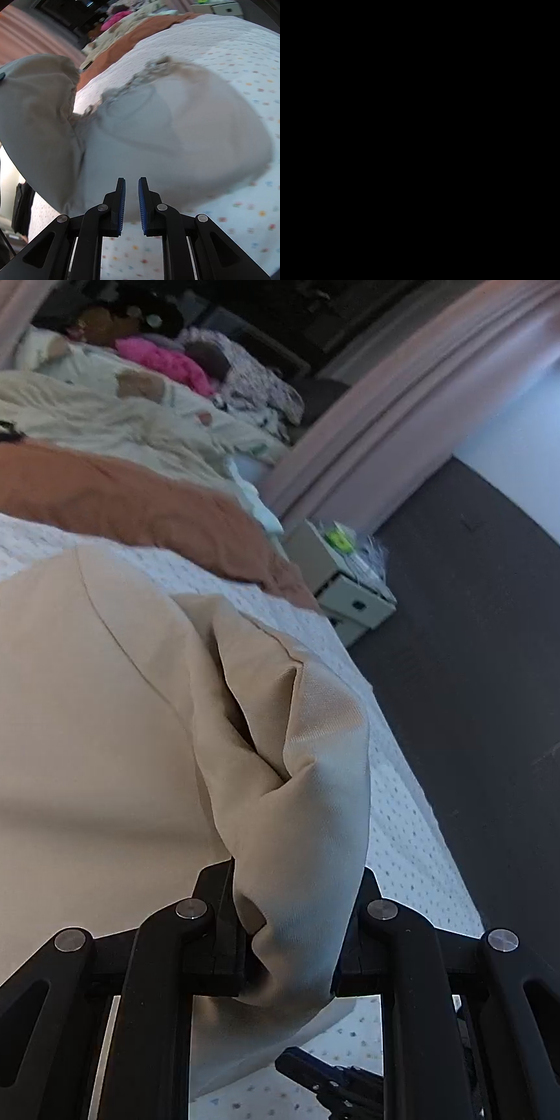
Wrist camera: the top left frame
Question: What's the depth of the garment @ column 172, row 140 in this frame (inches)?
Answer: Around 7.9 inches.

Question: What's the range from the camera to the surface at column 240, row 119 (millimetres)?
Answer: Around 149 millimetres.

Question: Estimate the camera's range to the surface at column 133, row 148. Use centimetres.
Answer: Around 23.8 centimetres.

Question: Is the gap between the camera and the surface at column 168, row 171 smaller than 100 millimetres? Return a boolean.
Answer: False

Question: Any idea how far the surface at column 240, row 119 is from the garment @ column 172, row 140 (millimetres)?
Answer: Around 113 millimetres.

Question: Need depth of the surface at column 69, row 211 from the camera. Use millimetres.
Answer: Around 247 millimetres.

